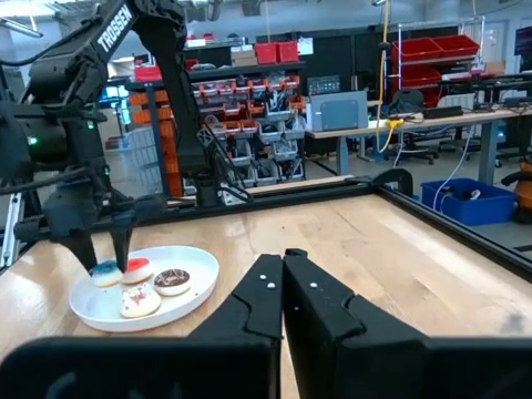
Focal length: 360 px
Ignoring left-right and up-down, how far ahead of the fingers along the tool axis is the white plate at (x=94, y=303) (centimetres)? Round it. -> 29 centimeters forward.
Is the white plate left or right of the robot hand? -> Going by the photo, left.
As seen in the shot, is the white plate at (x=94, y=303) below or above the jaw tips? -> In the shot, the white plate at (x=94, y=303) is below the jaw tips.
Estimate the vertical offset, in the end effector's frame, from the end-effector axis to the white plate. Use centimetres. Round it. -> 23 centimeters down in the tool frame.
